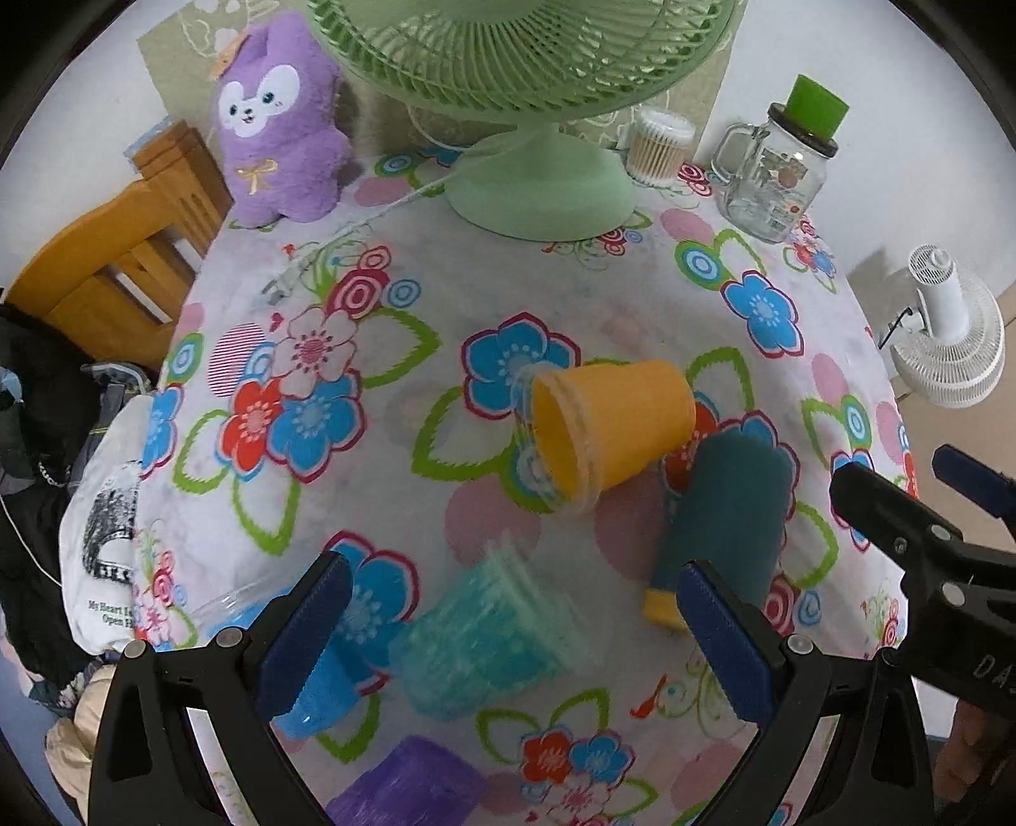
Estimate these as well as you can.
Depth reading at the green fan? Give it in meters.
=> 0.278m
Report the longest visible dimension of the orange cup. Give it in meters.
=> 0.091m
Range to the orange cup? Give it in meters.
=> 0.163m
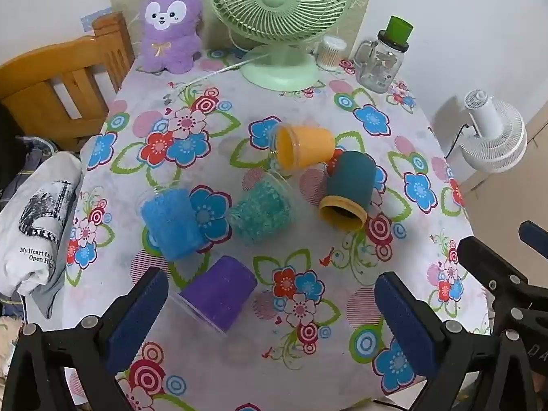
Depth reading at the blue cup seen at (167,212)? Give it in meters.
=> 0.265m
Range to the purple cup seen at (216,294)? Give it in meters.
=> 0.233m
